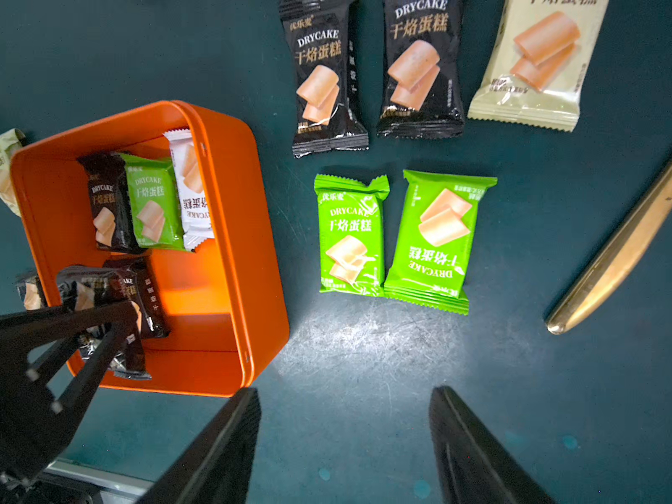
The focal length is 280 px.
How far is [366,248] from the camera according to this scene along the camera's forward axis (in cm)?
19.4

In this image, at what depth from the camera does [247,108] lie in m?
0.214

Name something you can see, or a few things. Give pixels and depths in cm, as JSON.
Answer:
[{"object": "green bench", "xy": [362, 349], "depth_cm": 22.5}, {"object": "pale yellow packet", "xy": [536, 61], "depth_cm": 14.7}]

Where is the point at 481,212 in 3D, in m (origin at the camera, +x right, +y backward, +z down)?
(0.093, -0.182, -0.024)

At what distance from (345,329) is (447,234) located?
0.343 feet

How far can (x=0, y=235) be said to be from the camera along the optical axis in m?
0.338

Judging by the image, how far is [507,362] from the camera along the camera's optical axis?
0.195 m

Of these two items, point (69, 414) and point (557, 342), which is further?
point (557, 342)

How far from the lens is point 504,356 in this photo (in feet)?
0.639

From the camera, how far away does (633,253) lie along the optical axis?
0.158 m

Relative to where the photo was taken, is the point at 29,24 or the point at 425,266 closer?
the point at 425,266

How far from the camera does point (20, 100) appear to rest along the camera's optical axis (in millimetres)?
285

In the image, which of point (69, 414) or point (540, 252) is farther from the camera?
point (540, 252)

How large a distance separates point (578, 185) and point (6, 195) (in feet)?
1.654

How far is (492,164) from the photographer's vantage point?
17.5 cm

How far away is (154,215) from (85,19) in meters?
0.174

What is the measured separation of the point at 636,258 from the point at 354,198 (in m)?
0.161

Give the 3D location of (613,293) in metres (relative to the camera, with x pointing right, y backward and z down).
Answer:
(0.165, -0.170, 0.023)
